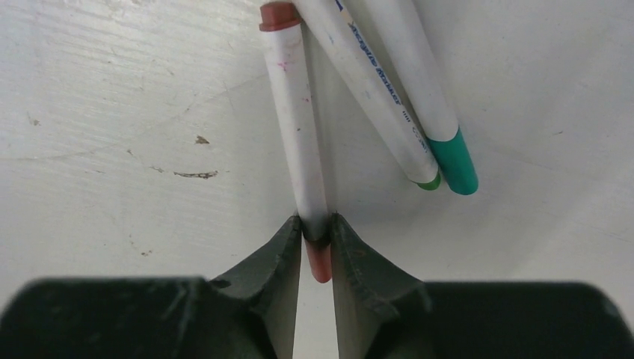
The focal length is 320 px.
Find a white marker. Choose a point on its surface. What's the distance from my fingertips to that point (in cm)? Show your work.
Where the fingertips would meet: pixel (314, 221), depth ≈ 14.9 cm
White marker: pixel (280, 28), depth ≈ 9.7 cm
Forward = object depth − fingertip depth = 9.7 − 14.9 = -5.2 cm
Right of the fingertips ≈ -1.0 cm
Down from the fingertips ≈ -6.4 cm
Straight-line distance = √(forward² + right² + down²) = √((-5.2)² + (-1.0)² + (-6.4)²) = 8.3 cm
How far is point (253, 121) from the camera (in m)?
0.123
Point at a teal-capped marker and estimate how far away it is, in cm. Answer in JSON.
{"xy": [395, 15], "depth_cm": 9.7}
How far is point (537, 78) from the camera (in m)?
0.118
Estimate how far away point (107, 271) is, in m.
0.165
